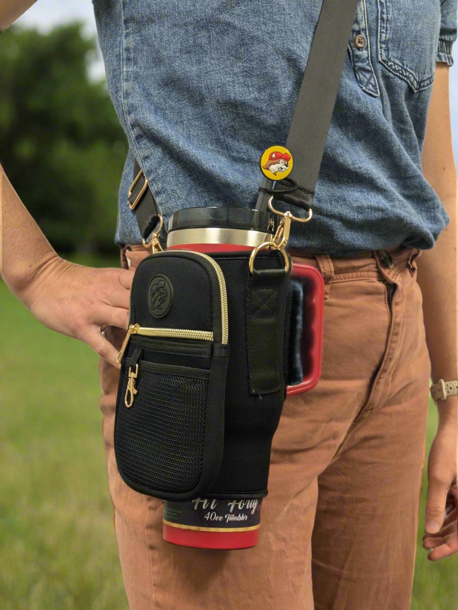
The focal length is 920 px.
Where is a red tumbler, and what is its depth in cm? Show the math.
Location: (228, 239)
Edge pixels: (223, 546), (253, 210)
Apparent span = √((253 − 223)² + (546 − 210)²) = 337 px
Physical span ≈ 26.9 cm
Depth = focal length × physical span ÷ apparent span = 920 × 26.9 ÷ 337 = 73.4 cm
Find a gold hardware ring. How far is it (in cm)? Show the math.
Location: (293, 217)
Edge pixels: (267, 204), (310, 220)
Apparent span = √((310 − 267)² + (220 − 204)²) = 46 px
Physical span ≈ 3.7 cm
Depth = focal length × physical span ÷ apparent span = 920 × 3.7 ÷ 46 = 74.0 cm
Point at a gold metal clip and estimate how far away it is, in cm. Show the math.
Location: (278, 236)
Edge pixels: (251, 272), (291, 213)
Apparent span = √((291 − 251)² + (272 − 213)²) = 71 px
Physical span ≈ 5.6 cm
Depth = focal length × physical span ÷ apparent span = 920 × 5.6 ÷ 71 = 72.6 cm
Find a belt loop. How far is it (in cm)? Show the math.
Location: (325, 271)
Edge pixels: (324, 254), (328, 298)
Apparent span = √((328 − 324)² + (298 − 254)²) = 44 px
Physical span ≈ 3.8 cm
Depth = focal length × physical span ÷ apparent span = 920 × 3.8 ÷ 44 = 79.5 cm
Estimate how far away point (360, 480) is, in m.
0.90
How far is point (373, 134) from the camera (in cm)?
81.4
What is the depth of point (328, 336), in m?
0.82
